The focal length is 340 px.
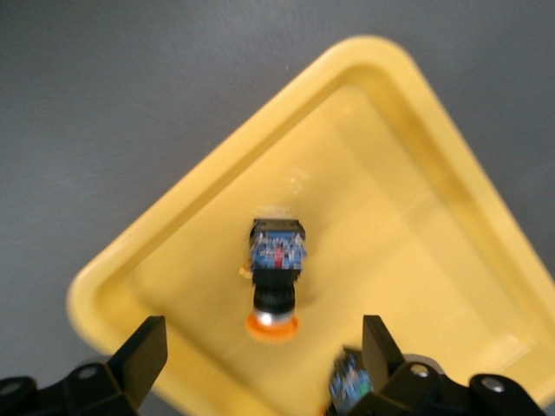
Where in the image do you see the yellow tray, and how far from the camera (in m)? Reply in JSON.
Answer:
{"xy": [173, 251], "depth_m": 0.234}

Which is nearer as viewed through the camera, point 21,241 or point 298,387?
point 21,241

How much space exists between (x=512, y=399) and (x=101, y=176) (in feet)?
0.76

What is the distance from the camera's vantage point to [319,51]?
0.697 ft

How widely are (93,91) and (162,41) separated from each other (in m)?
0.05

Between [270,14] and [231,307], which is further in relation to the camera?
[231,307]

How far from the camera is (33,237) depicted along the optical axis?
8.78 inches

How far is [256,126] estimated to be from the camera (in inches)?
7.64

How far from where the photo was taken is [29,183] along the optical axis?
213mm

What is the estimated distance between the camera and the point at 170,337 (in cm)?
24.6

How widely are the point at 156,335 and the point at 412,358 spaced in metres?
0.22

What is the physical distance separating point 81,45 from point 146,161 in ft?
0.25

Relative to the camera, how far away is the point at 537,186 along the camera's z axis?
0.26 m

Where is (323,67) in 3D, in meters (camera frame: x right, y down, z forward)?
(0.025, -0.081, 0.190)

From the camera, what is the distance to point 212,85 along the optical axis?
0.21 meters

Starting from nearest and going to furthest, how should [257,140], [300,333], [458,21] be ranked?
[257,140]
[458,21]
[300,333]

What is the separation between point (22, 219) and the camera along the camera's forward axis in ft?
0.72

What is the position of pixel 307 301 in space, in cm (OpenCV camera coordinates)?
(2.1, 7.1, 25.8)
